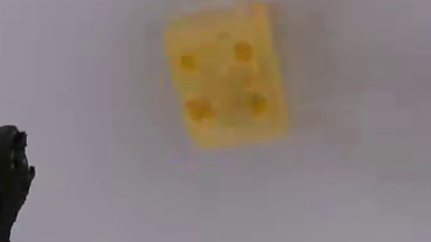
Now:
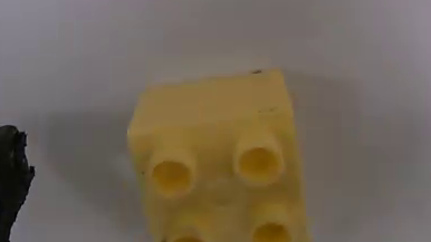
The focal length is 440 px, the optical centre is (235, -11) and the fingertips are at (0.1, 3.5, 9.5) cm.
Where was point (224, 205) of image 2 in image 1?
[224, 89]
